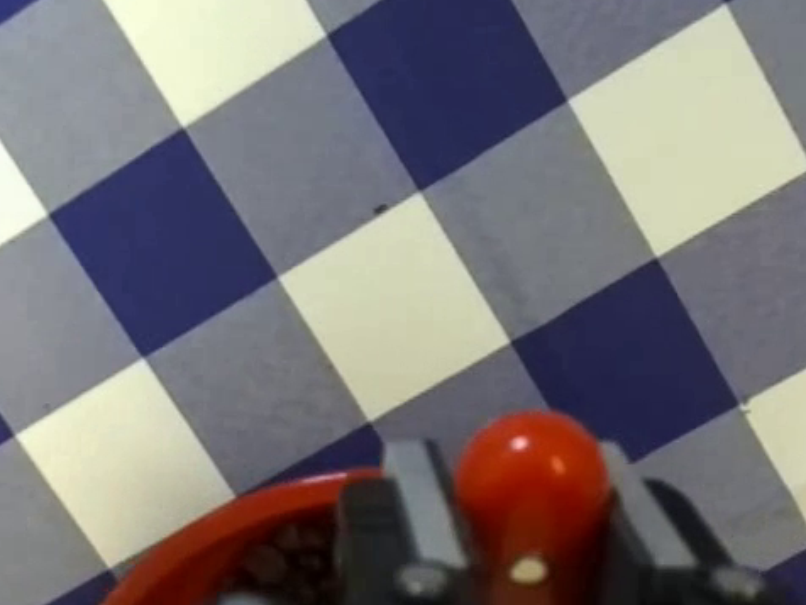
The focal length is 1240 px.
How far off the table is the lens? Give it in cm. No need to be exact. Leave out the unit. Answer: 30
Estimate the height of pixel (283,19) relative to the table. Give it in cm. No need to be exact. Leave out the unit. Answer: 0
